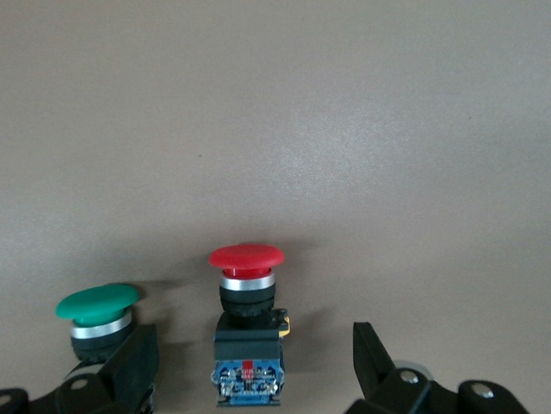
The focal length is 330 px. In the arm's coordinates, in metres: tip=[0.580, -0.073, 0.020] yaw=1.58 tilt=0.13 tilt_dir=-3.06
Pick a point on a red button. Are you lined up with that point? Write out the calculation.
Red button: pixel (247, 323)
Where the gripper would land: (256, 324)
Gap right in the picture ≈ -0.005 m
Gap up in the picture ≈ -0.001 m
Picture right, in the arm's axes = (cos(yaw), sin(yaw)) = (cos(1.58), sin(1.58)) = (-0.009, 1.000)
Picture up, in the arm's axes = (-sin(yaw), cos(yaw)) = (-1.000, -0.009)
Move = gap right × picture right + gap up × picture up = -0.005 × (-0.009, 1.000) + (-0.001) × (-1.000, -0.009) = (0.001, -0.005) m
New position = tip + move = (0.580, -0.073) + (0.001, -0.005) = (0.581, -0.078) m
Length of the move = √(0.001² + (-0.005)²) = 0.005 m
Lined up (within 0.02 m)? 0.005 < 0.02, so yes
